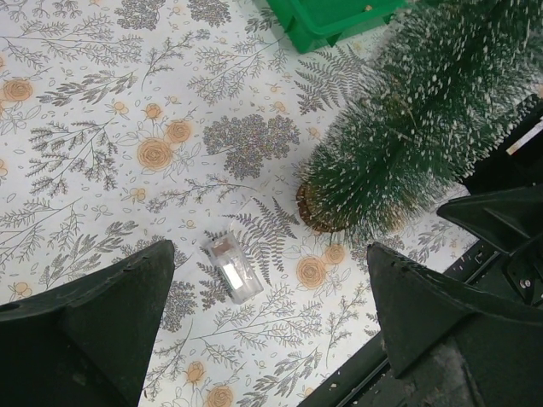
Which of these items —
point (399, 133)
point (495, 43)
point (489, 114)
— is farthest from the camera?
point (399, 133)

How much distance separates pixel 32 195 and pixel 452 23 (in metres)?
0.40

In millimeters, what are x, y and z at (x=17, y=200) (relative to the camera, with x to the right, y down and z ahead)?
(-263, -3, 342)

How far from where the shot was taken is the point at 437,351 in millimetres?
85

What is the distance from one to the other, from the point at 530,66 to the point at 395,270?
12.3cm

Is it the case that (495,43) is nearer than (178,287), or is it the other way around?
(495,43)

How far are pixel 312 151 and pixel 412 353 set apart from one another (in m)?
0.38

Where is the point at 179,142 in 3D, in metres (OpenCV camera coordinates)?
(-0.112, -0.074, 0.407)

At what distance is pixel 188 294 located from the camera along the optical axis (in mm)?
369

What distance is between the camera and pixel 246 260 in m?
0.38

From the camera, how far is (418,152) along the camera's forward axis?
0.22 metres

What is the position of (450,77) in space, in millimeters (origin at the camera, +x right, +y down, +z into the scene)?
(92, -65, 169)

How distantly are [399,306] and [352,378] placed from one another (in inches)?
13.68

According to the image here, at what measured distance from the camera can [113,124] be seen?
1.277ft

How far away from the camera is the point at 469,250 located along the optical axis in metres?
0.50

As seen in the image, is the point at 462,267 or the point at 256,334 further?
the point at 462,267

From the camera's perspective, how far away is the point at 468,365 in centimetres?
7.2

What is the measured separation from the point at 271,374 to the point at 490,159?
0.32 m

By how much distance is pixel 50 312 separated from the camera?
6.9cm

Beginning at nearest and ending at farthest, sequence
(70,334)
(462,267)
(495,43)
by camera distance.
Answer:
(70,334)
(495,43)
(462,267)

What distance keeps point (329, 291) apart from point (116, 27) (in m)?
0.43

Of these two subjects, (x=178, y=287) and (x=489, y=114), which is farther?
(x=178, y=287)

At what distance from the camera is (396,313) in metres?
0.11
